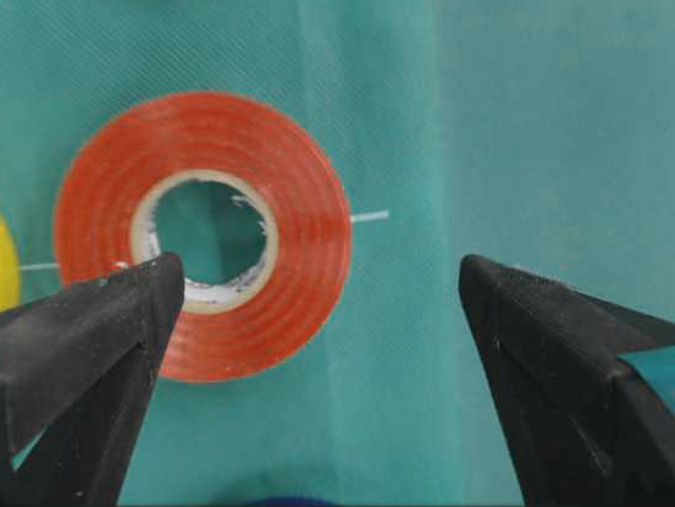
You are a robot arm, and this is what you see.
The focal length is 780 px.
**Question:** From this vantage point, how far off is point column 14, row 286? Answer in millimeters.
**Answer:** 210 mm

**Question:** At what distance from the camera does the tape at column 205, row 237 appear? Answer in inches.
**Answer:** 8.5 in

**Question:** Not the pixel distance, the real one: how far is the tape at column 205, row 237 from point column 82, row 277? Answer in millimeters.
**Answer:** 36 mm

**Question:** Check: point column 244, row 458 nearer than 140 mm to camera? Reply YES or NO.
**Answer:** NO

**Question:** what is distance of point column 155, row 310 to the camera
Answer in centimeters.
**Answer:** 13.8 cm

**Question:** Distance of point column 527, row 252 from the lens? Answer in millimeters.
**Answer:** 231 mm

